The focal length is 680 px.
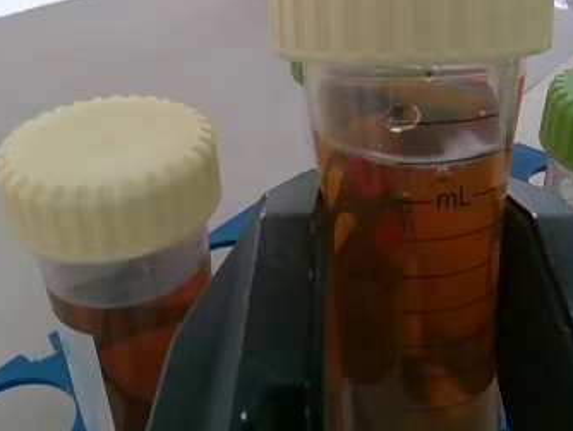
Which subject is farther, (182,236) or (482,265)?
(182,236)

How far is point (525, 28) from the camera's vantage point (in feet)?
0.226

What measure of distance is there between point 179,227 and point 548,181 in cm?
8.0

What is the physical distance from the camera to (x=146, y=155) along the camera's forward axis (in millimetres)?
120

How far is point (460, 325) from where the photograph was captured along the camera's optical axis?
0.266ft

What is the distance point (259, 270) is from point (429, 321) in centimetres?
2.3

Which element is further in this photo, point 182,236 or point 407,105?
point 182,236

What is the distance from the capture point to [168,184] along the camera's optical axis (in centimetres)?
11.6

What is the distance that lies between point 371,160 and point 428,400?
0.106 feet

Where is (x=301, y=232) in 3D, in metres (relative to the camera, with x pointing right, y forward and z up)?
(0.002, 0.077, -0.002)

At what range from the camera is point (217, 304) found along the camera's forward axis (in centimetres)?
7.1

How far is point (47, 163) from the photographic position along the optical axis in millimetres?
120

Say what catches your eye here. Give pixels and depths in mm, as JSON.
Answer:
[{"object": "cream screw cap", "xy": [412, 7], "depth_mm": 67}]

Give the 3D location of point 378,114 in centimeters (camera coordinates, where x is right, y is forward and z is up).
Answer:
(1.0, 7.4, 1.1)

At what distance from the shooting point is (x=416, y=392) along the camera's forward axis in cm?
8.5

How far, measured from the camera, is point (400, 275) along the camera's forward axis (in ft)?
0.259

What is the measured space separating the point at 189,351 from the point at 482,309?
0.036 meters
